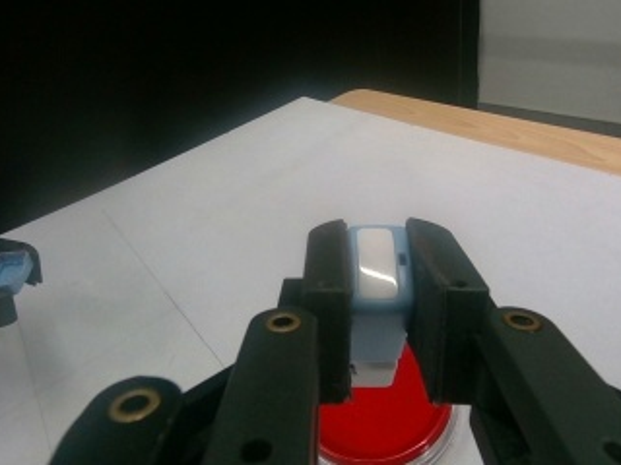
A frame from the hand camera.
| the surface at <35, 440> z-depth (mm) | 237 |
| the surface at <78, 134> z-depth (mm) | 523 |
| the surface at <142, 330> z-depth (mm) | 286 |
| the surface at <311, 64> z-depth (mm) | 772 |
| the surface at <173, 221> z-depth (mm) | 389 |
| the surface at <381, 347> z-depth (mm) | 97 |
